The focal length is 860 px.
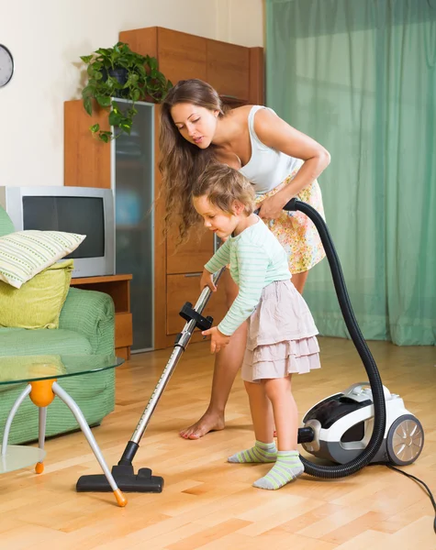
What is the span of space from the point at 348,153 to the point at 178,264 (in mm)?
1339

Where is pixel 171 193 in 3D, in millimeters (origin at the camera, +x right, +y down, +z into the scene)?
(-149, -259, 2742)

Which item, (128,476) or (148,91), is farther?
(148,91)

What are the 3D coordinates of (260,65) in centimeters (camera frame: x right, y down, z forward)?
(28, -141, 577)

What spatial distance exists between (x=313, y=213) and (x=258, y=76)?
347 centimetres

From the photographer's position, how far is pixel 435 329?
17.1 ft

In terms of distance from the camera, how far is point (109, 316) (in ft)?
10.2

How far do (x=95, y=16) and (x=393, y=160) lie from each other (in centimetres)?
200

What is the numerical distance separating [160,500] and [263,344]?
51 centimetres

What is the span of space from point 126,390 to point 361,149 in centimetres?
249

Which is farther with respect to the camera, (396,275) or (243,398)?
(396,275)

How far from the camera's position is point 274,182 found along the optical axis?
278 cm

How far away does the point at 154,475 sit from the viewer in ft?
8.13

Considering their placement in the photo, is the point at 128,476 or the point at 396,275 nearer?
the point at 128,476

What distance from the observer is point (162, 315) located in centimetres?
505

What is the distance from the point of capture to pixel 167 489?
2352mm

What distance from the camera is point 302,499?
2.26 m

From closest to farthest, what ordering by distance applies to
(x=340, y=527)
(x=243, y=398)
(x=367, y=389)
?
(x=340, y=527)
(x=367, y=389)
(x=243, y=398)

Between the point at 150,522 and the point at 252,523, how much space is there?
25cm

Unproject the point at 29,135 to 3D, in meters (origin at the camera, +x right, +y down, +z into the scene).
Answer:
(-1.03, -0.77, 4.71)

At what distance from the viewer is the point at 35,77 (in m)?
4.73

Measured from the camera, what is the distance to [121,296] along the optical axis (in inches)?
187

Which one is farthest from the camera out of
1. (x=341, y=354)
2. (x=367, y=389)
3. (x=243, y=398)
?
(x=341, y=354)
